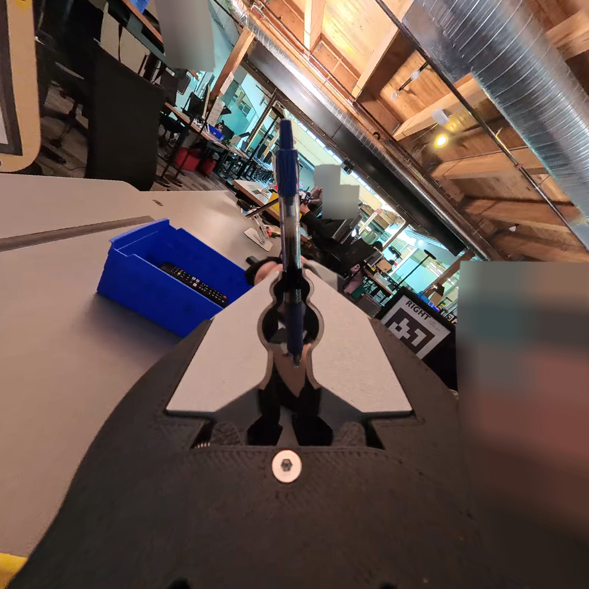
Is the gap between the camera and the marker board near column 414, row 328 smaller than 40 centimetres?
no

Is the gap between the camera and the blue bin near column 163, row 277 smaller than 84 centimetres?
yes

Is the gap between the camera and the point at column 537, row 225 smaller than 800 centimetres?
yes

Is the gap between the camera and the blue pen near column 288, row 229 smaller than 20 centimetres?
yes

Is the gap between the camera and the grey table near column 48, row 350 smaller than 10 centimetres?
no

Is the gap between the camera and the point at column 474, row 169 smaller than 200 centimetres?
no

